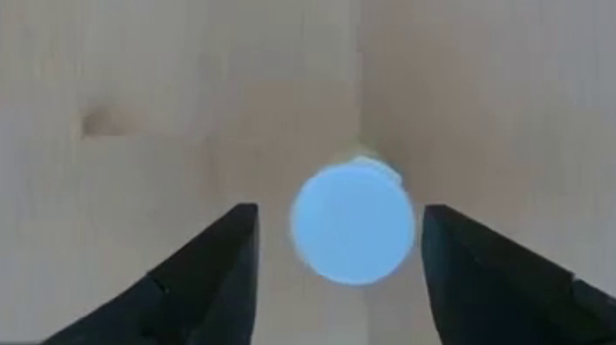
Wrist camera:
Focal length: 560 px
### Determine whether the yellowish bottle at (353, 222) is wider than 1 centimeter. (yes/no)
yes

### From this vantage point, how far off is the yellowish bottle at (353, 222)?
approximately 117 millimeters

